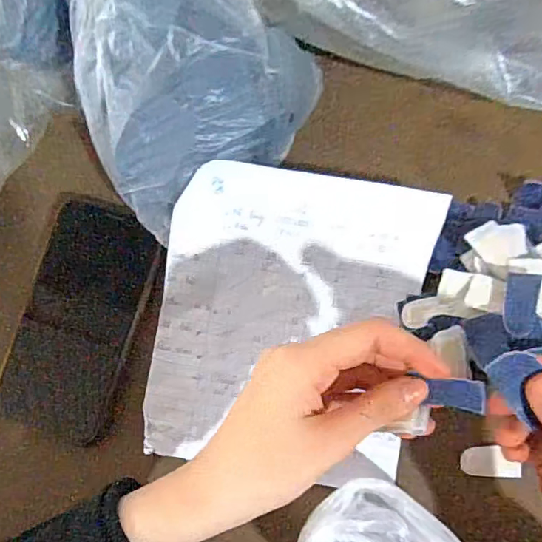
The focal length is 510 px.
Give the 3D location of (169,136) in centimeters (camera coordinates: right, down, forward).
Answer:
(-6.3, -7.5, 32.8)

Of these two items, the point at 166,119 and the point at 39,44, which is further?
the point at 39,44

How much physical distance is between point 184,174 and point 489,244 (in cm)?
19.4

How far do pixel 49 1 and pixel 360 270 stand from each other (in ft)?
0.87

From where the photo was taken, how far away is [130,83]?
315 millimetres

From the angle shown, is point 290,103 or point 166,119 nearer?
point 166,119

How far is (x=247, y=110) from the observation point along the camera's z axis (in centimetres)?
33.0

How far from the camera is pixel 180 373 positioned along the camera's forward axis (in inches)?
13.13

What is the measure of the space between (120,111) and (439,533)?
30.9 cm

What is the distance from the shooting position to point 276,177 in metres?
0.35

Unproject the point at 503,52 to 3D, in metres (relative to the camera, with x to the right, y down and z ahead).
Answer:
(0.137, -0.123, 0.371)

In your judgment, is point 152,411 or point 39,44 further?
point 39,44

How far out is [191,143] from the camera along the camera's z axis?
329mm

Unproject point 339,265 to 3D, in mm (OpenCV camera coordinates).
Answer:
(43, 1, 358)

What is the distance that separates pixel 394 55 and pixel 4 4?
0.24 meters

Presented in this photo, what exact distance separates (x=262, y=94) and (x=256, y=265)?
0.325 ft

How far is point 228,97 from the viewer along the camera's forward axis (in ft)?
1.06

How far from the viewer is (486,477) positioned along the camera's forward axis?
317 millimetres

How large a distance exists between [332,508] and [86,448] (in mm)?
190

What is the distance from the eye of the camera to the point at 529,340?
0.32 m

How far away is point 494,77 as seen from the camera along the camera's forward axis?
0.38m
